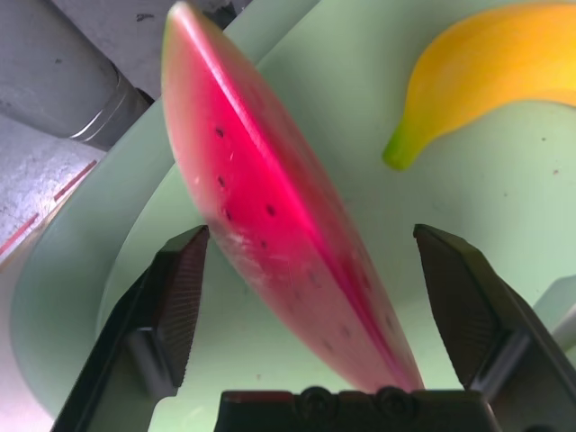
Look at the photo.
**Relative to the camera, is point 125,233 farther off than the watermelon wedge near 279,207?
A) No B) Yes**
B

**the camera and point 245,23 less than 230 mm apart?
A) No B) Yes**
B

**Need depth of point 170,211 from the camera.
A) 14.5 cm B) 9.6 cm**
A

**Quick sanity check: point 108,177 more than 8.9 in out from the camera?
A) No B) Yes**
A

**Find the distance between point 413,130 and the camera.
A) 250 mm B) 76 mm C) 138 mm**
C

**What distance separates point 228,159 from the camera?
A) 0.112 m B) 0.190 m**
A

